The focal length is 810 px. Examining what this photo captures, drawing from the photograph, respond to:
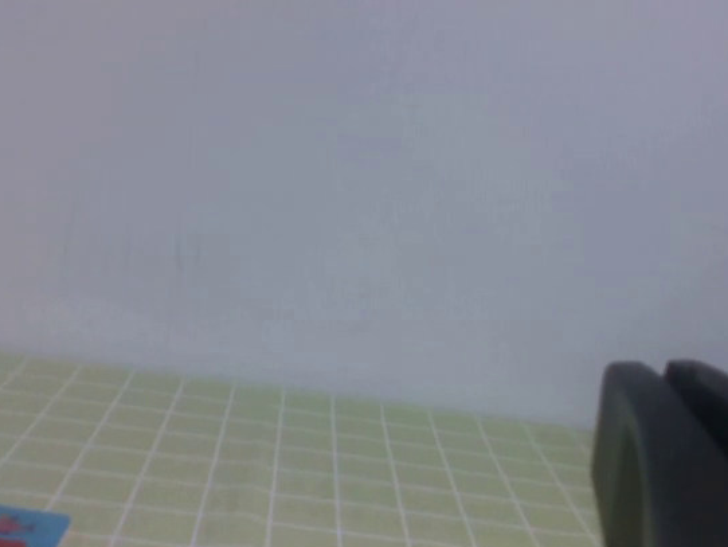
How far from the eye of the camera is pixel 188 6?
0.634 m

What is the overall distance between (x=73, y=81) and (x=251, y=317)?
242 mm

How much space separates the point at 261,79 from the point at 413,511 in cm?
35.3

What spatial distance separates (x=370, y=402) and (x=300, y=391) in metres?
0.065

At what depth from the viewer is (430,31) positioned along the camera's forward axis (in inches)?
25.52

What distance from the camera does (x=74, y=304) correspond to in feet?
2.283

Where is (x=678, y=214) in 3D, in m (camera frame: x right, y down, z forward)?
(0.268, -0.050, 0.700)

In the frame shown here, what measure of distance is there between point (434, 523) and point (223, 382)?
0.247 meters

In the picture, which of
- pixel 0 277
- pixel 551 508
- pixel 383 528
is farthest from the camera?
pixel 0 277

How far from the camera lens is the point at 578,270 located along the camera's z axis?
2.329 ft

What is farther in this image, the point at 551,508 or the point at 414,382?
the point at 414,382

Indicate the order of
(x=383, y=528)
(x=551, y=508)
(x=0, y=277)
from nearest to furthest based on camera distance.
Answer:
(x=383, y=528)
(x=551, y=508)
(x=0, y=277)

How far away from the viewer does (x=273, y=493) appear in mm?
567

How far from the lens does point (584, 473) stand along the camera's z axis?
684 millimetres

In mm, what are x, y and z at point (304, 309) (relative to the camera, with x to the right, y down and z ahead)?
(-52, 32, 708)

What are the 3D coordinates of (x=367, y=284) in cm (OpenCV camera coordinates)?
(0.3, 0.9, 70.4)

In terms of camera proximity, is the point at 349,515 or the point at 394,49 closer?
the point at 349,515

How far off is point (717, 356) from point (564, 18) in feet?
1.084

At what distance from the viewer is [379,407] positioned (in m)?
0.743

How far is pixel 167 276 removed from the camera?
0.693m

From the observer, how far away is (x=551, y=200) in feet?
2.269

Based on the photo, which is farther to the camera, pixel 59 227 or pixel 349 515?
pixel 59 227

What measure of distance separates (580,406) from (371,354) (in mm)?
198
